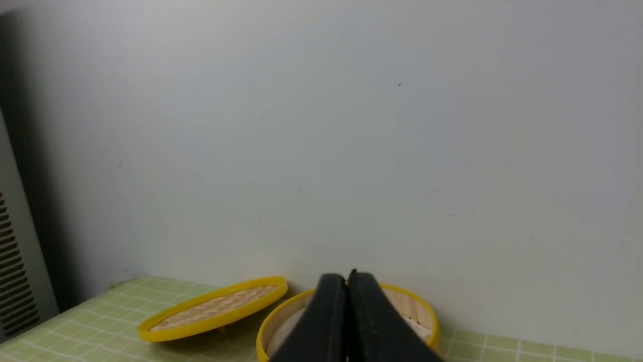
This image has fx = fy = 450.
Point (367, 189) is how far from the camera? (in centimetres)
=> Point (367, 189) sits about 74.0 cm away.
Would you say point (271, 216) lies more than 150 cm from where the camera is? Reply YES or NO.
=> NO
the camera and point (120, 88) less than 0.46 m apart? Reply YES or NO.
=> NO
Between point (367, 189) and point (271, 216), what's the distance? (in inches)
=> Approximately 8.6 in.
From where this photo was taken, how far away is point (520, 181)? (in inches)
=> Roughly 24.4 in from the viewpoint.
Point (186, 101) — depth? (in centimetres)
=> 88.3 cm.
